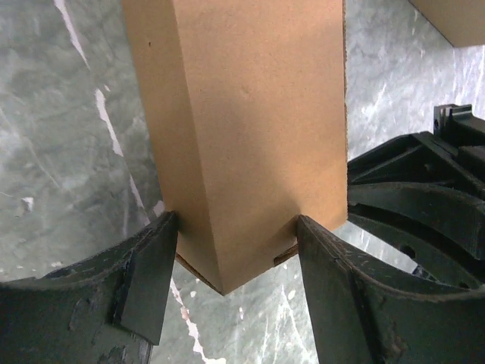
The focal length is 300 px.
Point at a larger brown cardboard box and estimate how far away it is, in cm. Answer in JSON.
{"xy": [241, 77], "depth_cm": 11.4}
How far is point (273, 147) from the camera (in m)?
0.13
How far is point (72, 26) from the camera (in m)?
0.12
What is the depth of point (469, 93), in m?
0.45
